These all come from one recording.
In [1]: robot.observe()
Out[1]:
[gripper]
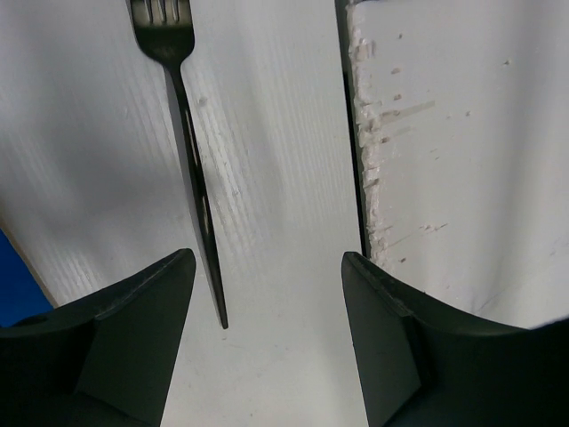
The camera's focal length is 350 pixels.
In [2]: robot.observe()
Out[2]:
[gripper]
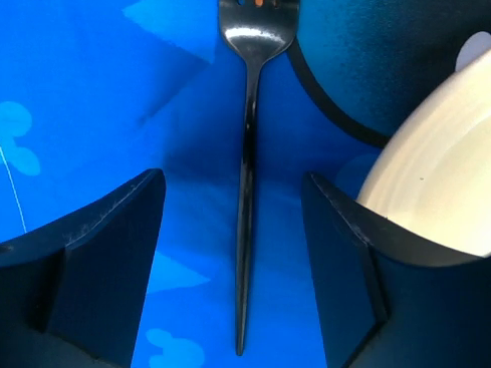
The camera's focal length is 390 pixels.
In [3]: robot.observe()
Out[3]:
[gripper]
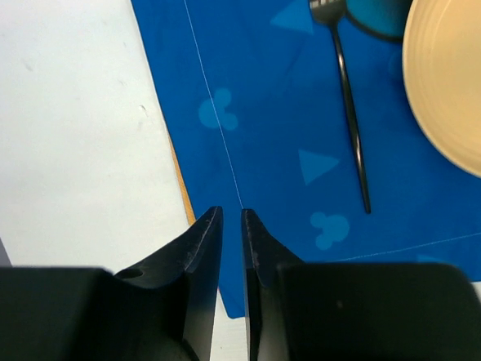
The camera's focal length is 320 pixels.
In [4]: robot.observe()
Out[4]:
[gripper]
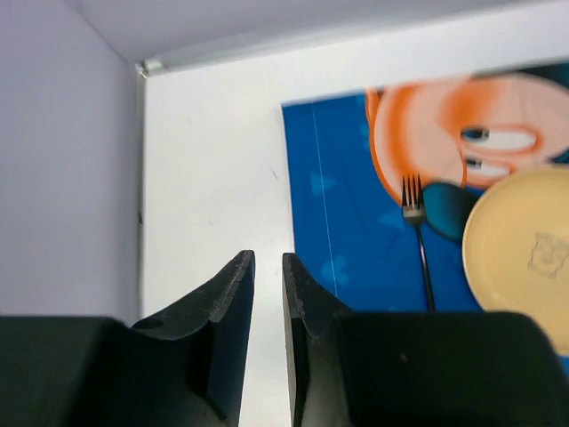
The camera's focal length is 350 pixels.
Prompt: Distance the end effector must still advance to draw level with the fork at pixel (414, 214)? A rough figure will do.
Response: About 19 cm along the axis.

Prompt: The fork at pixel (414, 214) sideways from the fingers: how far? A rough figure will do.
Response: Roughly 17 cm right.

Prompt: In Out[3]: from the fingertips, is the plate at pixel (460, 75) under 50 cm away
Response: Yes

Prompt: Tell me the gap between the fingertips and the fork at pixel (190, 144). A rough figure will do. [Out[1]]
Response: That's about 8 cm.

